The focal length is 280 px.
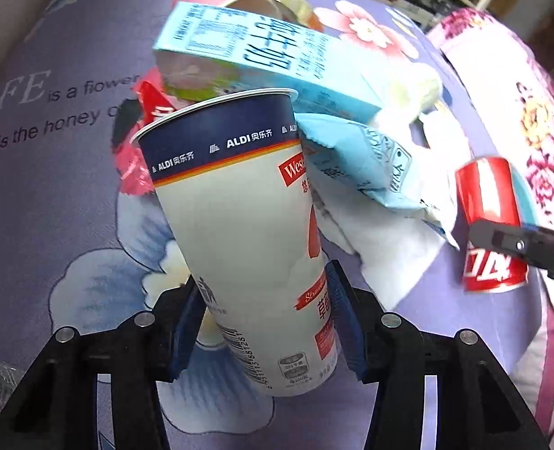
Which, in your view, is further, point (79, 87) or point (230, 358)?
point (79, 87)

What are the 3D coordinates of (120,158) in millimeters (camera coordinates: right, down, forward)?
(-89, -36, 136)

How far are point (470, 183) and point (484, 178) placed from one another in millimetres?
11

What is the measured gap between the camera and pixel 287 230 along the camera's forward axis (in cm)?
8.7

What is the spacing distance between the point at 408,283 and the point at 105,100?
0.859 ft

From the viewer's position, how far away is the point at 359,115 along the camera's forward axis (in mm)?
133

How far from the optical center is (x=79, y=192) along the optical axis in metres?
0.140

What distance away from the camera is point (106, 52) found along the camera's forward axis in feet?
0.578

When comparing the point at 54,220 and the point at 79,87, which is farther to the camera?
the point at 79,87

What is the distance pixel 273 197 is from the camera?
0.082 meters

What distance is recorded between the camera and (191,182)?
75 mm

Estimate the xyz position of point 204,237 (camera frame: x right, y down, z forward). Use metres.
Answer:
(-0.022, 0.004, 0.082)

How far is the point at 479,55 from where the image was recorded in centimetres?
48.3

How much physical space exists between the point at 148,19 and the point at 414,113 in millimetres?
269

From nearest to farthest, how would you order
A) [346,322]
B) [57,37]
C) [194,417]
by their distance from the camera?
[346,322] → [194,417] → [57,37]

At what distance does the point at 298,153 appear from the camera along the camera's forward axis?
0.088 m

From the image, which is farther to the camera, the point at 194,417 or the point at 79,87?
the point at 79,87

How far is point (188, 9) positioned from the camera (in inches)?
4.17

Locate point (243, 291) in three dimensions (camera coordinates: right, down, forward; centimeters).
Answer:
(-1.1, 2.2, 8.9)

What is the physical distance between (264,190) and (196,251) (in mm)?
29

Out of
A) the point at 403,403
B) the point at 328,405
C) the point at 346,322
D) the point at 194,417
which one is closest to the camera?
the point at 403,403

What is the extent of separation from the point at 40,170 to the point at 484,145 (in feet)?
1.543
